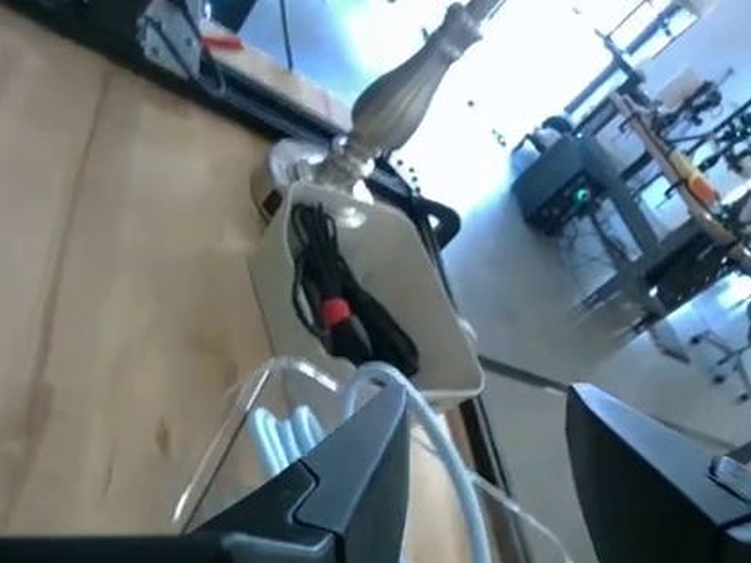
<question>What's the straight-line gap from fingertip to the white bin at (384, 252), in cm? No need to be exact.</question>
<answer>Around 44 cm, I'd say.</answer>
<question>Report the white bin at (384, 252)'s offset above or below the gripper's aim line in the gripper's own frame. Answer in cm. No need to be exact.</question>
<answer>It's 8 cm down.</answer>
